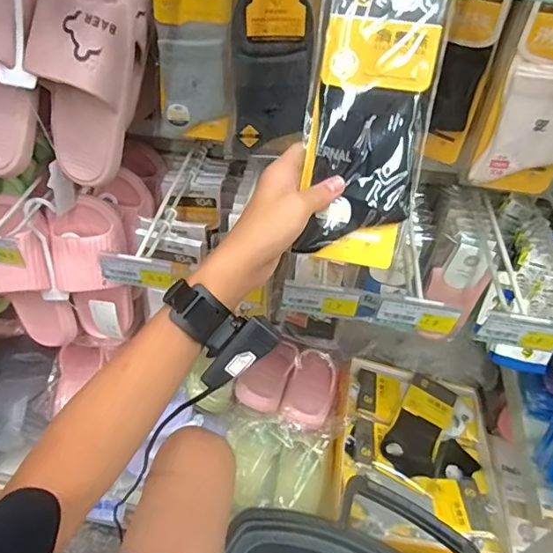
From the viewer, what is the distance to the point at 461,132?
0.634 meters

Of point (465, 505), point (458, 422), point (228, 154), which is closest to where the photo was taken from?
point (228, 154)

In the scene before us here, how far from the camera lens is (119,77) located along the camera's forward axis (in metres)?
0.523

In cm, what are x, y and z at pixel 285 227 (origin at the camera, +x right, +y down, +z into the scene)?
(0.7, -3.8, 39.1)

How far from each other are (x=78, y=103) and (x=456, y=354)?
0.874 m

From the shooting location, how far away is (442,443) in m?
0.975

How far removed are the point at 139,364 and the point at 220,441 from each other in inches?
12.76

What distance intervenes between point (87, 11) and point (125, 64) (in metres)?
0.061

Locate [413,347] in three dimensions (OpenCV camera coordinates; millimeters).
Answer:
(283, 147, 1067)

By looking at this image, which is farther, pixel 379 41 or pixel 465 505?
pixel 465 505

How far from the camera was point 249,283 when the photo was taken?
40.2cm

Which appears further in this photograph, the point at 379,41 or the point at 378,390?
the point at 378,390

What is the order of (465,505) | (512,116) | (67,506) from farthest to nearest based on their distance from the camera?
(465,505)
(512,116)
(67,506)

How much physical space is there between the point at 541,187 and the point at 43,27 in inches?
22.91

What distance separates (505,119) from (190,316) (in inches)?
16.30

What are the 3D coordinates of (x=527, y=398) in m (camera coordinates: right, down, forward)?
(0.390, 0.190, 0.817)

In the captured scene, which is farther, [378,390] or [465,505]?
[378,390]

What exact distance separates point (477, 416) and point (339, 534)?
515 mm

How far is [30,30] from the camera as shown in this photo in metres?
0.501

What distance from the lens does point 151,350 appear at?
0.373 m

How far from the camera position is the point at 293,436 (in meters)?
0.927

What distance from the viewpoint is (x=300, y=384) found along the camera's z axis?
1055 millimetres

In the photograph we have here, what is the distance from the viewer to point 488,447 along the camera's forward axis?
3.311 ft
